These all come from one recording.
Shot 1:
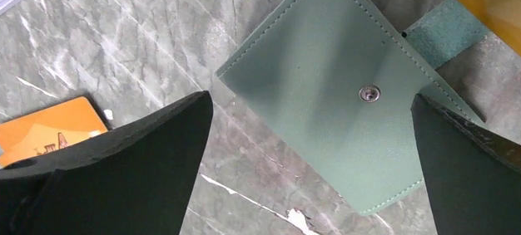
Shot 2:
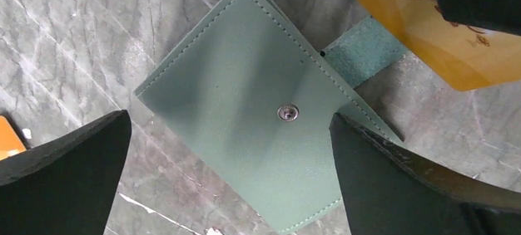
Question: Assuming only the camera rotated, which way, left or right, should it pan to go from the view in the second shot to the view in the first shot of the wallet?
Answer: left

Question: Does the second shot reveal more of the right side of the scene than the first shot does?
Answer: yes

